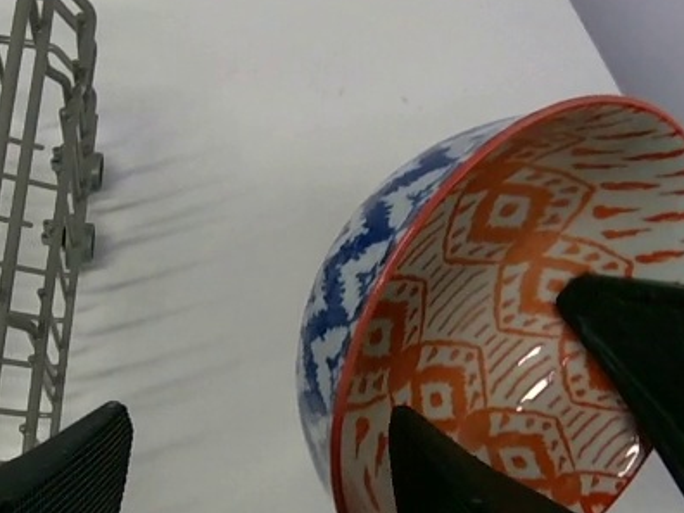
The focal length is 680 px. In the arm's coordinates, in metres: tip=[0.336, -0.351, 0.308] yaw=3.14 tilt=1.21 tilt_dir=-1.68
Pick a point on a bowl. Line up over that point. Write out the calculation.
Bowl: pixel (430, 315)
Where the gripper would land: (156, 505)
Offset right in the image ~ 0.052 m
Offset up in the image ~ 0.035 m
Image right, in the arm's axes = (cos(yaw), sin(yaw)) = (cos(3.14), sin(3.14)) = (-1.000, 0.002)
Image up, in the arm's axes = (-sin(yaw), cos(yaw)) = (-0.002, -1.000)
Move = offset right * image right + offset up * image up = 0.052 * (-1.000, 0.002) + 0.035 * (-0.002, -1.000) = (-0.052, -0.035) m
Goal = tip + move = (0.336, -0.351) + (-0.052, -0.035) = (0.284, -0.386) m
Length of the move = sqrt((-0.052)**2 + (-0.035)**2) = 0.063 m
Lined up before moving (within 0.02 m)? 0.063 >= 0.02, so no
